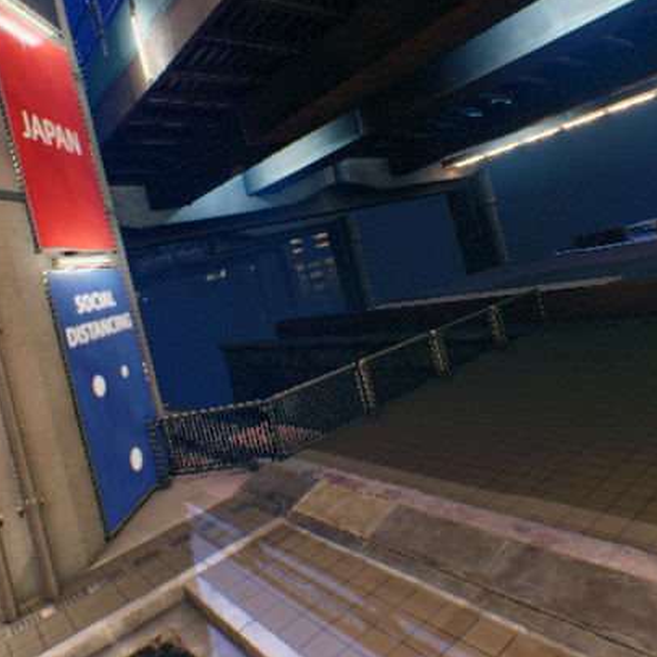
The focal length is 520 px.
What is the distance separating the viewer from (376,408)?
1134 cm

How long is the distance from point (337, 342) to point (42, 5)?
16.6 m

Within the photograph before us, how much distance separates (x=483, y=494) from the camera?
729cm

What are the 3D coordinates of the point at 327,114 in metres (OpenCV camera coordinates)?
(-0.08, -6.49, 15.06)

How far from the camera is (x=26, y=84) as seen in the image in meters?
7.99

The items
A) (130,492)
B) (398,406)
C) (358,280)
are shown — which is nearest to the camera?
(130,492)

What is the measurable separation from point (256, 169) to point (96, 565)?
20.7 m

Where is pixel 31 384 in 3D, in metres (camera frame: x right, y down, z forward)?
(-4.38, 0.81, 7.21)

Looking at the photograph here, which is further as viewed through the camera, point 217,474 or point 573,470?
point 217,474

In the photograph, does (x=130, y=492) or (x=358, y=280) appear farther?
(x=358, y=280)

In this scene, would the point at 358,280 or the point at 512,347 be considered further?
the point at 358,280

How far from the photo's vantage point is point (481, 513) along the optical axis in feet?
22.0

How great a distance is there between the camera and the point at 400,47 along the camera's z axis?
11.4 m

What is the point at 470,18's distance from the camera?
35.6 ft

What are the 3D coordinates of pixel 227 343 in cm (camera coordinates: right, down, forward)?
(-614, 78, 3033)

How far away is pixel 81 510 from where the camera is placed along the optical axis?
25.4 ft

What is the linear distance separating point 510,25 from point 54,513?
1628cm

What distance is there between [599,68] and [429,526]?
24.2m

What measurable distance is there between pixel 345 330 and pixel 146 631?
1716cm

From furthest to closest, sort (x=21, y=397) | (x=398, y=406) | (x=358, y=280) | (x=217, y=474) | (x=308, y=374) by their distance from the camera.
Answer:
(x=358, y=280), (x=308, y=374), (x=398, y=406), (x=217, y=474), (x=21, y=397)

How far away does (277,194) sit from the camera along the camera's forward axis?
27384 millimetres

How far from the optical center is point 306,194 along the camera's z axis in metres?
28.7

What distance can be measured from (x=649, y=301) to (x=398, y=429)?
8.21 m
